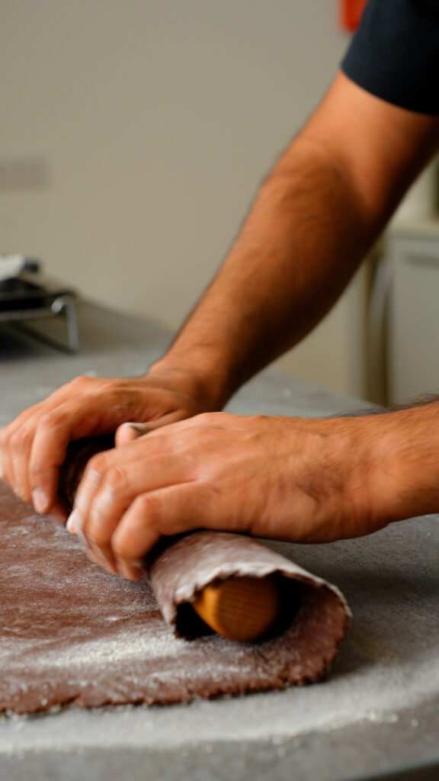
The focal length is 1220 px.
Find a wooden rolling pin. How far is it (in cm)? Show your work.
Position in the image: (216, 599)
Opposite edges: (67, 454), (267, 630)
Span in pixels = √((267 - 67)² + (630 - 454)²) = 266 px
Actual span ≈ 16.0 cm
Distance from the camera = focal length × actual span / span in pixels = 1220 × 16.0 / 266 = 73.4 cm
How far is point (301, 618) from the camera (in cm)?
74.1
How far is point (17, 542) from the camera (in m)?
0.921
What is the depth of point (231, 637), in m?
0.739
